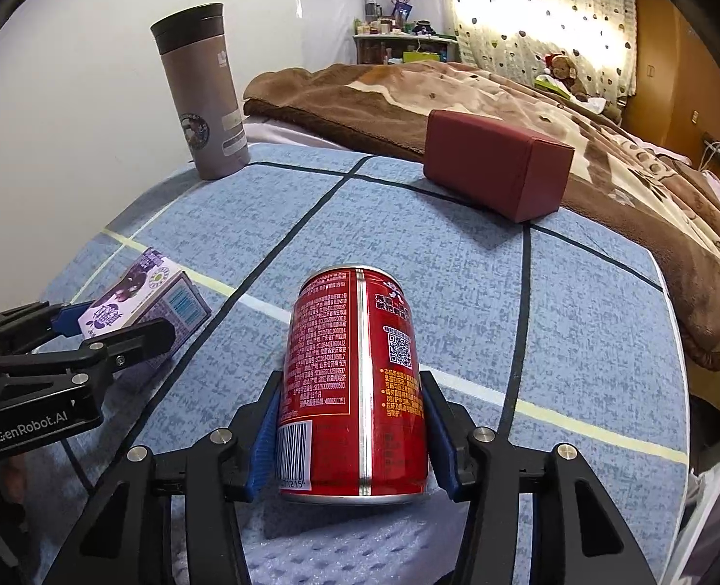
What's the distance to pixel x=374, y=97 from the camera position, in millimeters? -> I'd say 555mm.
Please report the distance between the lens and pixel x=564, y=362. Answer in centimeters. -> 13.1cm or so.
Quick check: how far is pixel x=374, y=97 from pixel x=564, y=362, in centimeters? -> Close to 63.8cm.
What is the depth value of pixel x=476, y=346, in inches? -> It's roughly 5.6in from the lens.
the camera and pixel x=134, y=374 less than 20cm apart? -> yes
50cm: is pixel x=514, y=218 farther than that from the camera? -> no
